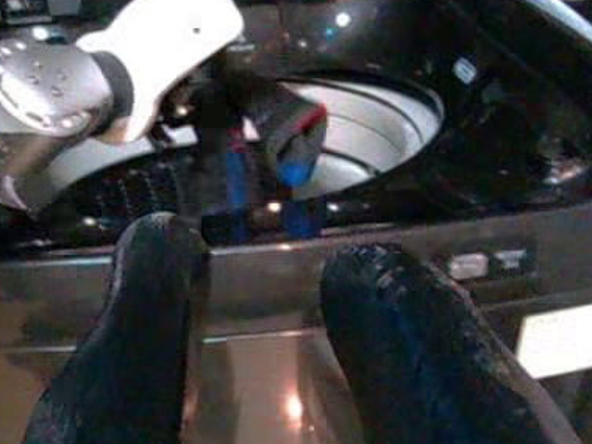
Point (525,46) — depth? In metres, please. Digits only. 0.466
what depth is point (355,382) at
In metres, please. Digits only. 0.085
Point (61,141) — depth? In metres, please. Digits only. 0.291
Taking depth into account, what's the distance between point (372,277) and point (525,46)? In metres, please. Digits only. 0.426
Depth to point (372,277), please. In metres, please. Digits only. 0.090
